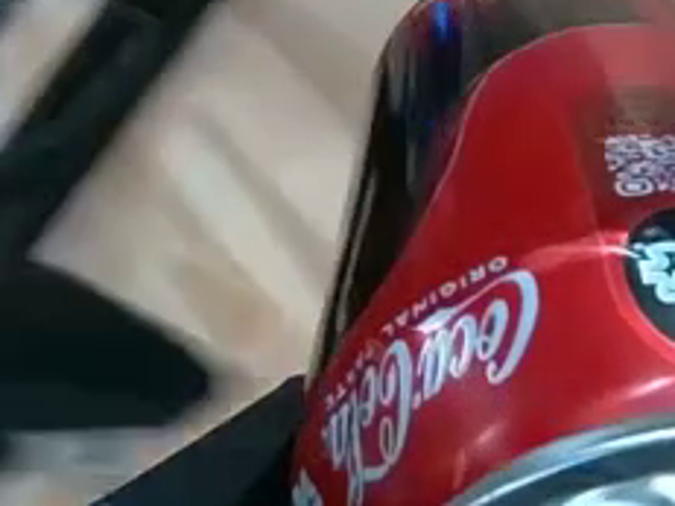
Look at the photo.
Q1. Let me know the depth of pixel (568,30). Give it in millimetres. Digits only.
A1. 107

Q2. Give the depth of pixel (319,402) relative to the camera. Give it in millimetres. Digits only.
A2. 82

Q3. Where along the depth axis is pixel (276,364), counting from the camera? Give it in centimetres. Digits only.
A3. 50.9

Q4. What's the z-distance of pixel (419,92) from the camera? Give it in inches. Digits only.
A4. 4.4

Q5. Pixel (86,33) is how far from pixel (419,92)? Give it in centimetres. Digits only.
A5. 59.7

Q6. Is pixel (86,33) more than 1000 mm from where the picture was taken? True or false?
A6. false

